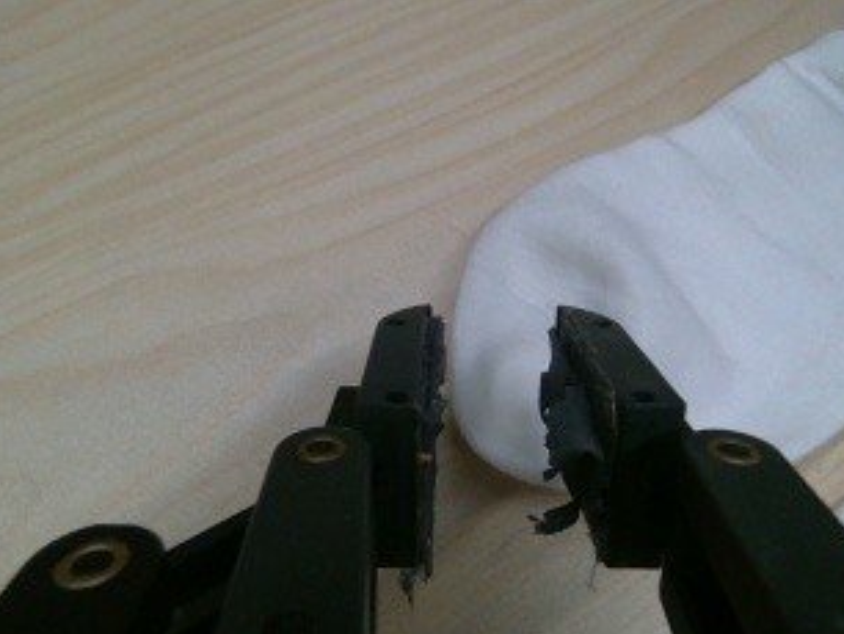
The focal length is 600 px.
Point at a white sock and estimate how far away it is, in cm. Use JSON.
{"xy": [790, 238], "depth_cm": 13.8}
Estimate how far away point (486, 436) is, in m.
0.102
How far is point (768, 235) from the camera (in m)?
0.137
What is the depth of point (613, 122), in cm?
16.1
